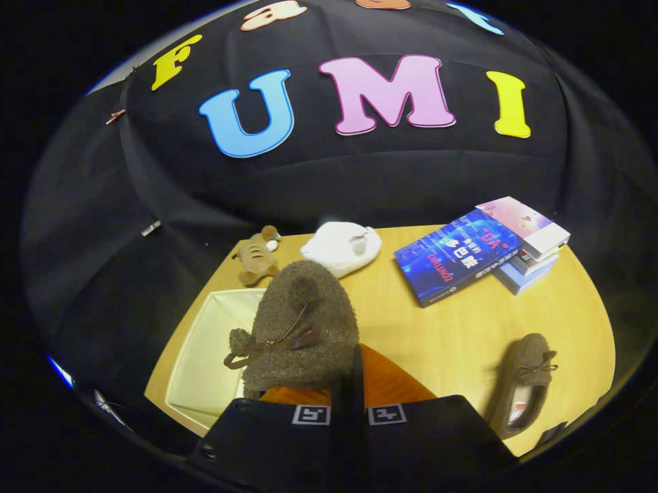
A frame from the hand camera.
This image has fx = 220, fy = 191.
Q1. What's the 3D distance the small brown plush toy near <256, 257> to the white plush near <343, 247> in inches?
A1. Looks like 11.8 inches.

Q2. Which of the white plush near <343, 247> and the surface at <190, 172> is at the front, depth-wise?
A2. Closer: the white plush near <343, 247>

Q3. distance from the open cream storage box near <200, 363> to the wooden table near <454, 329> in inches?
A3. Roughly 18.8 inches.

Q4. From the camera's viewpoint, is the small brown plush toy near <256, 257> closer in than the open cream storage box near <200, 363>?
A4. No

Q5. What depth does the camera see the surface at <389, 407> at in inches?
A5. Roughly 2.4 inches.

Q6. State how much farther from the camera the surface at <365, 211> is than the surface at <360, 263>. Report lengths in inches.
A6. Depth difference is 9.0 inches.

